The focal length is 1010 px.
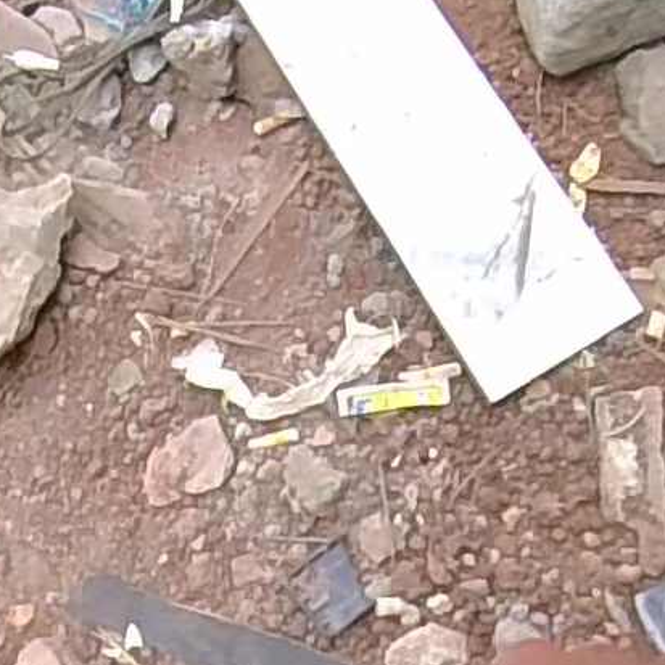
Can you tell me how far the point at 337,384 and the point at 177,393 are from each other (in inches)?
3.64

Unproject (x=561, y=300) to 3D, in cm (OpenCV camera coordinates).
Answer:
(12.2, -1.7, 54.2)

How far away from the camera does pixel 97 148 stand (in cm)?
61.8

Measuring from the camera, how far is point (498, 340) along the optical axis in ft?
1.753

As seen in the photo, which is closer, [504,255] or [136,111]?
[504,255]

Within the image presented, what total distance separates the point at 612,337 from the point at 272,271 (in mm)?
192

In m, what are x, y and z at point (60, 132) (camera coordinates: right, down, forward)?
(-0.167, -0.123, 0.621)

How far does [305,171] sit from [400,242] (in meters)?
0.084

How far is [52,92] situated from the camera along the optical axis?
0.626 meters

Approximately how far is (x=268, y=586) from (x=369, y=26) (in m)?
0.314

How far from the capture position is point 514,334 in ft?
1.759

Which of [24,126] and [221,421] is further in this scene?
[24,126]

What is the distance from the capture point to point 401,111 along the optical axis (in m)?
0.561

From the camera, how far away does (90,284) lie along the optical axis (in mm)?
586

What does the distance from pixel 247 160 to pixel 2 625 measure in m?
0.292

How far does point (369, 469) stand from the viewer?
53.8cm

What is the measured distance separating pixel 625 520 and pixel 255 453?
0.643 feet

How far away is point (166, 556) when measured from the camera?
539 mm

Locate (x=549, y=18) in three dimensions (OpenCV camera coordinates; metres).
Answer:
(0.115, -0.166, 0.532)

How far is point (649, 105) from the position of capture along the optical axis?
0.553 meters

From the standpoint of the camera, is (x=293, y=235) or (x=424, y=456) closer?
(x=424, y=456)
